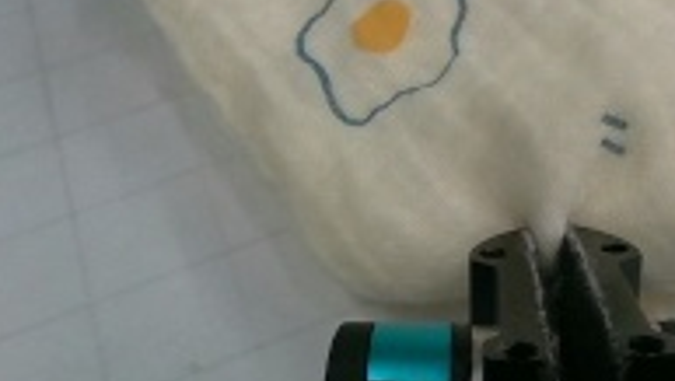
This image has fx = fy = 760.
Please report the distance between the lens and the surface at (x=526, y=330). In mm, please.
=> 77 mm.
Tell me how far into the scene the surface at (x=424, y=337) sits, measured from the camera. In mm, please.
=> 85 mm.
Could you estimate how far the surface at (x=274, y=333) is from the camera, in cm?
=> 13 cm.
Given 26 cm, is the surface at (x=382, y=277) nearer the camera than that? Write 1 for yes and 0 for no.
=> 1
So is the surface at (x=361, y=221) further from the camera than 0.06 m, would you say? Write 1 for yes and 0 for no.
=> 1
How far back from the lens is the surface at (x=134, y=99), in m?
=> 0.16 m.
